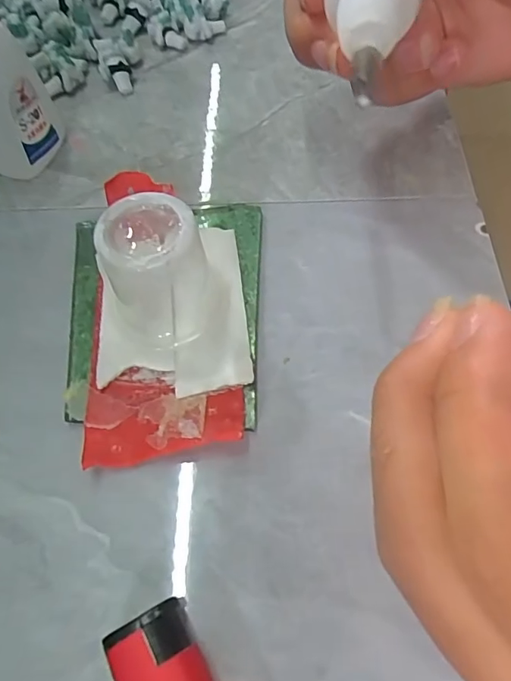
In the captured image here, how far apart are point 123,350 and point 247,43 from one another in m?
0.174

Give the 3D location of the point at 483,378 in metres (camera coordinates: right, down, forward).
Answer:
(0.036, 0.006, 0.076)

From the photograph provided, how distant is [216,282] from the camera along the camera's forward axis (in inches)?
6.32

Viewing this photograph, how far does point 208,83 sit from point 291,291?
4.71 inches

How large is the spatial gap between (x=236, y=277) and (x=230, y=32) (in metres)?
0.152

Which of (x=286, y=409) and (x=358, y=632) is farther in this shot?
(x=286, y=409)

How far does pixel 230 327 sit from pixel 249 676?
0.305ft

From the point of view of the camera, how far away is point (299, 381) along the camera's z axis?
0.496ft

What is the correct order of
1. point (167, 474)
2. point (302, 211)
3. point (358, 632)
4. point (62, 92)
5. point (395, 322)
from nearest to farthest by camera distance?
1. point (358, 632)
2. point (167, 474)
3. point (395, 322)
4. point (302, 211)
5. point (62, 92)

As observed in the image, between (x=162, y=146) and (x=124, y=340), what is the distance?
0.096m

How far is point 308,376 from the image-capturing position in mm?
152

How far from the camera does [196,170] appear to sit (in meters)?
0.197

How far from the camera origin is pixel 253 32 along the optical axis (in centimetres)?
24.0

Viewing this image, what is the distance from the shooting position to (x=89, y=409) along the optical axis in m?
0.143

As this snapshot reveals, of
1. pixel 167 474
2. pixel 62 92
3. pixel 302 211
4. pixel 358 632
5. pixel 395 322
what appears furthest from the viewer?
pixel 62 92

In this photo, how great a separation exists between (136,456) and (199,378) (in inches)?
1.13

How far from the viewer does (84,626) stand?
12.1cm

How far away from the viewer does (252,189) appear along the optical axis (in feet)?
0.625

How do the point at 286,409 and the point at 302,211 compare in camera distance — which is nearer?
the point at 286,409

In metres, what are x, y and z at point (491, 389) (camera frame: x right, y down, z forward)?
(0.037, 0.008, 0.075)

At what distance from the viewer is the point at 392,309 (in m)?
0.162

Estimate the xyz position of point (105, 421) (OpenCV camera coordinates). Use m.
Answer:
(-0.044, 0.024, 0.142)

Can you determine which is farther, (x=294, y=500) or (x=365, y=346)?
(x=365, y=346)
